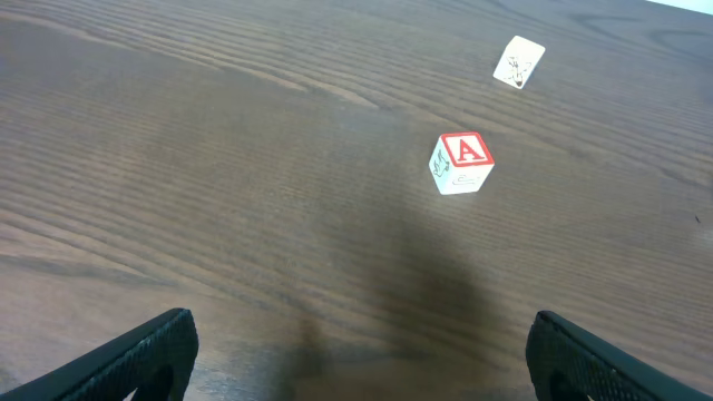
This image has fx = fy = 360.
Let me know the depth of the surface at (265, 212). Report lengths in mm. The surface at (265, 212) sits about 229 millimeters away.
I'm trying to tell which is farther from the camera, the surface at (88, 361) or the surface at (399, 267). I'd go with the surface at (399, 267).
depth check: the surface at (435, 189) vs the surface at (285, 304), which is farther The surface at (435, 189) is further.
What's the camera's distance to the surface at (169, 266) in mm? Looks like 202 millimeters.
What's the range from the camera to the surface at (145, 302) in mm? It's 190 millimeters away.
What is the Euclidean distance between the surface at (435, 189) and the surface at (285, 304) in mm? Looks like 127 millimeters.
